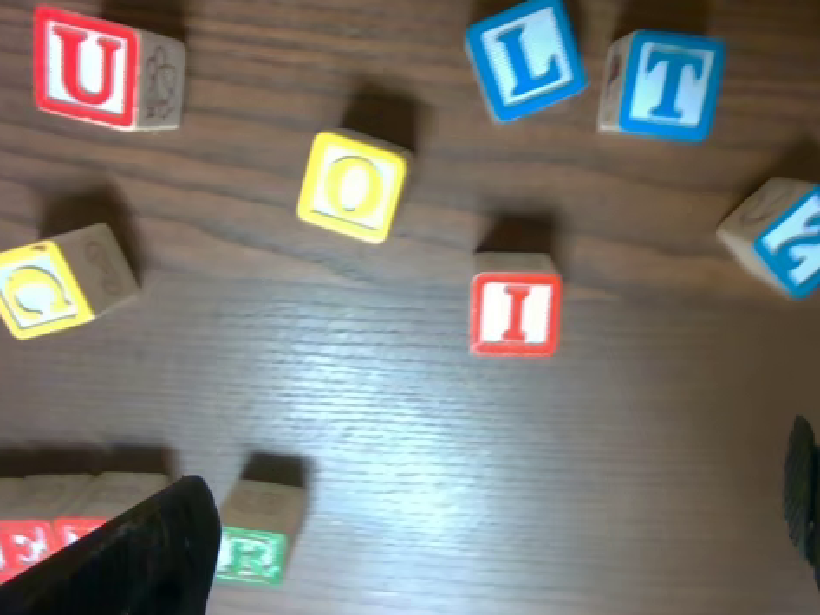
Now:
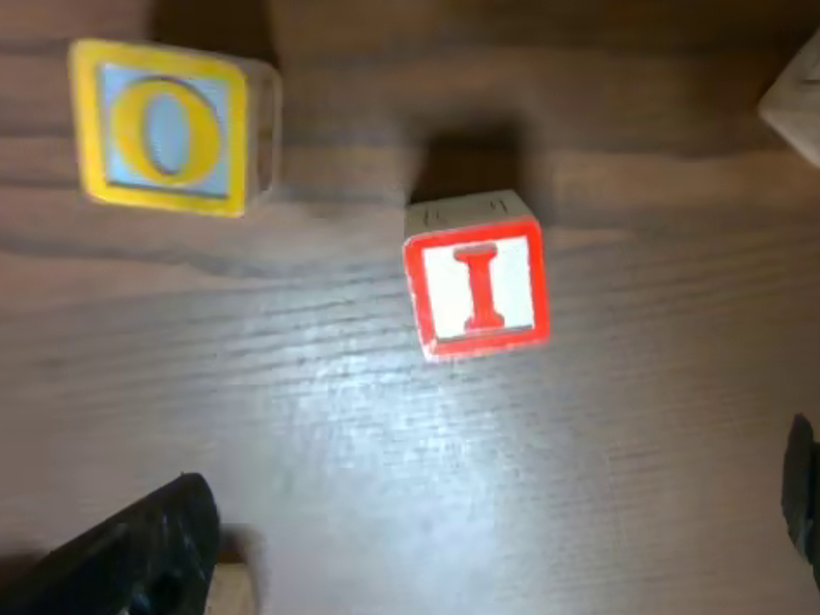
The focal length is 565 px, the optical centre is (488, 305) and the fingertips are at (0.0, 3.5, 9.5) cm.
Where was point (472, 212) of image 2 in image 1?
[519, 264]
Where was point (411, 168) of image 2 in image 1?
[482, 229]
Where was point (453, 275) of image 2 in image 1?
[501, 302]
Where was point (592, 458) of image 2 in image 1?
[569, 456]
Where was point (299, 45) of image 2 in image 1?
[430, 144]
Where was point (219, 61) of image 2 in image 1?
[391, 152]
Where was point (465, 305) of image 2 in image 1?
[503, 323]
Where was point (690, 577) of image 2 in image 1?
[631, 572]
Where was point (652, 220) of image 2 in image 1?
[636, 291]
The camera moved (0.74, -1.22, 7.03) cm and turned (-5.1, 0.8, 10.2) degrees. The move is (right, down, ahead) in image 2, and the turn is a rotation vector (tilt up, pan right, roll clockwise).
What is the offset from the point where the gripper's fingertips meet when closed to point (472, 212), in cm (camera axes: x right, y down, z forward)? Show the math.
Same point in image 1: (519, 264)
Lens distortion: small
Without the rotation = (519, 264) rotated by (5.1, -0.8, -10.2) degrees = (499, 209)
Disparity in x = 499 - 472 = 27 px
Pixels from centre = 499 - 488 = 11 px
Depth = (focal length * move right - pixels from centre * move ahead) / disparity = (565 * 0.74 - 11 * 7.03) / 27 = (418.1 - 77.33) / 27 = 340.77 / 27 = 12.6 cm
Right of the camera = (x - centre x) * depth / focal length = (472 - 488) * 12.6 / 565 = -0.4 cm
Down from the camera = (y - centre y) * depth / focal length = (212 - 305) * 12.6 / 565 = -2.1 cm
From the fingertips = (right, down, depth) - fingertips = (-0.4, -2.1, 12.6) - (0.0, 3.5, 9.5) = (-0.4, -5.6, 3.1) cm
Between the fingers? no
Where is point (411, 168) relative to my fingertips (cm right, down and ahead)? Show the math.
Same point in image 1: (482, 229)
Lens distortion: small
Without the rotation = (482, 229) rotated by (5.1, -0.8, -10.2) degrees = (456, 180)
Disparity in x = 456 - 411 = 45 px
Pixels from centre = 456 - 488 = -32 px
Depth = (focal length * move right - pixels from centre * move ahead) / disparity = (565 * 0.74 - (-32) * 7.03) / 45 = (418.1 - (-224.96)) / 45 = 643.06 / 45 = 14.3 cm
Right of the camera = (x - centre x) * depth / focal length = (411 - 488) * 14.3 / 565 = -1.9 cm
Down from the camera = (y - centre y) * depth / focal length = (168 - 305) * 14.3 / 565 = -3.5 cm
From the fingertips = (right, down, depth) - fingertips = (-1.9, -3.5, 14.3) - (0.0, 3.5, 9.5) = (-1.9, -7.0, 4.8) cm
Between the fingers? no
